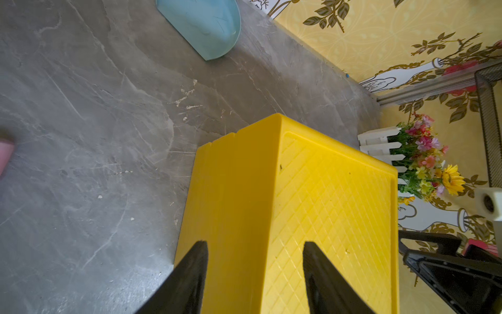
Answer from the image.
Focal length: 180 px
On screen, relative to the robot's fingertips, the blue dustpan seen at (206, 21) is higher.
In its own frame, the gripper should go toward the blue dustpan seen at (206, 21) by 8.6 centimeters left and 14.6 centimeters up.
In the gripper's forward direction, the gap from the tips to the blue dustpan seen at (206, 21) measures 34.1 centimeters.
